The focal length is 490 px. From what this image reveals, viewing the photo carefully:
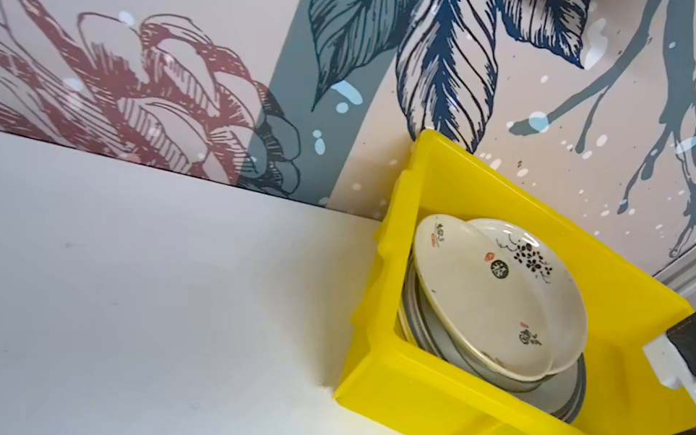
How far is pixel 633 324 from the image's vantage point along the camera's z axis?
1.694 feet

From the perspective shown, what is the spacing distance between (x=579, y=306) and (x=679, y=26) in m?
0.25

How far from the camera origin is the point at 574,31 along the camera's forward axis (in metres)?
0.41

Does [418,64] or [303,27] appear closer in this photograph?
[303,27]

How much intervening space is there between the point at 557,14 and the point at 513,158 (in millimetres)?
146

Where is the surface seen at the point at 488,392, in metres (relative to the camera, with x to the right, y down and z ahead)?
(0.088, 0.102, 0.288)

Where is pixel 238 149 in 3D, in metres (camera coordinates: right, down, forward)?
(-0.091, -0.052, 0.444)

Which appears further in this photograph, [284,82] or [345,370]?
[284,82]

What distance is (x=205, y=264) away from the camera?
38.1cm

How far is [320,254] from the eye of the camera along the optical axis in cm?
43.8

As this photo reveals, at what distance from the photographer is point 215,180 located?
458 millimetres

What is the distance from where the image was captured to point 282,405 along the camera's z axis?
334mm

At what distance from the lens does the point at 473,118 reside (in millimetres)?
463

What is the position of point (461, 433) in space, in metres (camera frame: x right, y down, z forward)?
(0.081, 0.143, 0.326)

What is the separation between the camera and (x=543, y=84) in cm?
44.7

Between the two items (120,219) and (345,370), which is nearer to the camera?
(345,370)

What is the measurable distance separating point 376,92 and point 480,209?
148 mm

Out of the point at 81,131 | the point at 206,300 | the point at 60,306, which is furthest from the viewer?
the point at 81,131

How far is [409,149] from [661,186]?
0.34m

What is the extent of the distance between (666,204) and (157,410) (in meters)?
0.61

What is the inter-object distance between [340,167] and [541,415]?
0.28 meters

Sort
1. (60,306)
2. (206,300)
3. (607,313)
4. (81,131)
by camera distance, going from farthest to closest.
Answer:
(607,313) > (81,131) > (206,300) > (60,306)

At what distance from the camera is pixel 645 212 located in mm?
596
